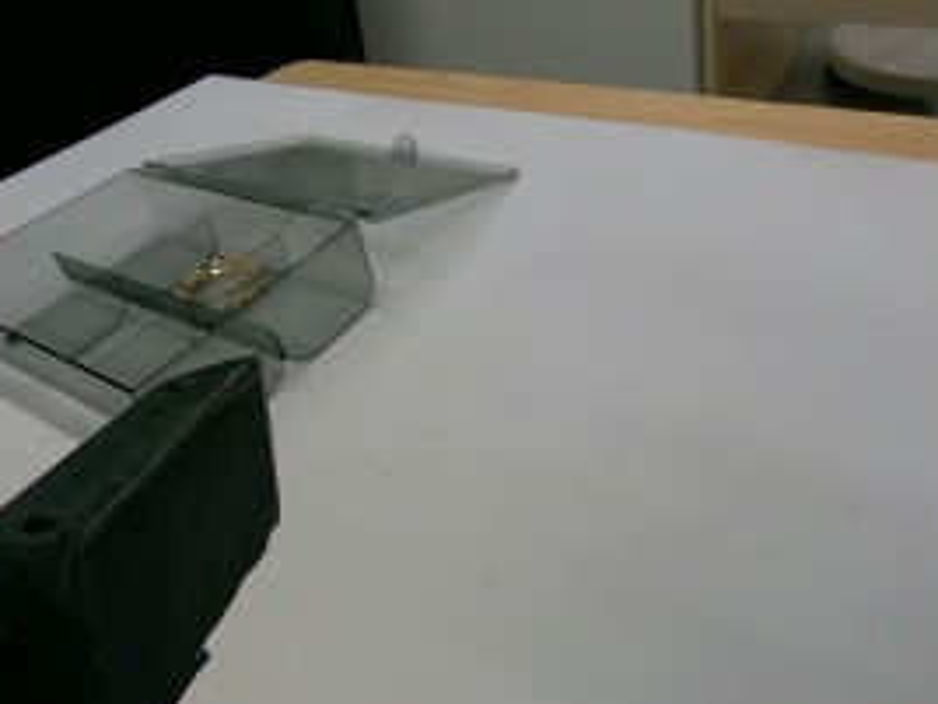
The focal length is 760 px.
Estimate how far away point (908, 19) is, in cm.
130.6
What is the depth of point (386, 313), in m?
0.362
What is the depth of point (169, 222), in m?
0.439
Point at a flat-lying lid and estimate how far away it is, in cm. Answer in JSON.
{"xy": [306, 173], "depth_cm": 47.1}
